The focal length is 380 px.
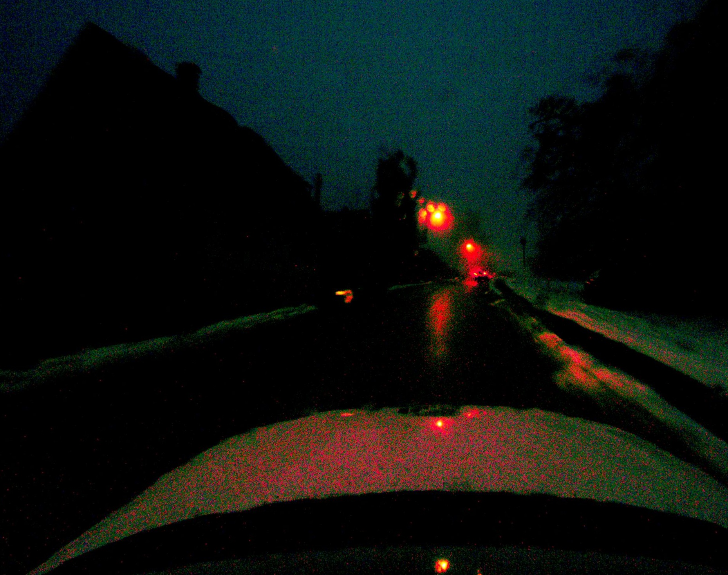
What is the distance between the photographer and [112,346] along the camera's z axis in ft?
25.2

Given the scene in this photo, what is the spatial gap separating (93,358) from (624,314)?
34.3 ft

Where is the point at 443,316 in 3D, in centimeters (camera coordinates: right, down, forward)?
(241, 82, 1099)

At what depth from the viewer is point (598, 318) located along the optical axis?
7.82m

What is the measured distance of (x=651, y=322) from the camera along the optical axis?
22.3 feet

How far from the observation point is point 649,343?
17.3ft

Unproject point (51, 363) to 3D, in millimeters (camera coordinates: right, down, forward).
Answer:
(-4540, 1069, 6578)

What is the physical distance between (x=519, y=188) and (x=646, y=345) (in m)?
8.04

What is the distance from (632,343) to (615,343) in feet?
0.84

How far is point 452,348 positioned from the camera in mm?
6925

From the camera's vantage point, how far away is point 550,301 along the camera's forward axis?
11.9m

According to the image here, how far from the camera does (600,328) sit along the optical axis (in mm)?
6928

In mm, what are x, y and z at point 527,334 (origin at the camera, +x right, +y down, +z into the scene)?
(3328, 923, 7290)

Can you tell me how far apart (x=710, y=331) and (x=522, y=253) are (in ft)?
34.2

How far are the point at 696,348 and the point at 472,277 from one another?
136 ft

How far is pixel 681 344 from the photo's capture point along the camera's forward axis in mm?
4899

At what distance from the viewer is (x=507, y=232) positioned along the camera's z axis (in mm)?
16172
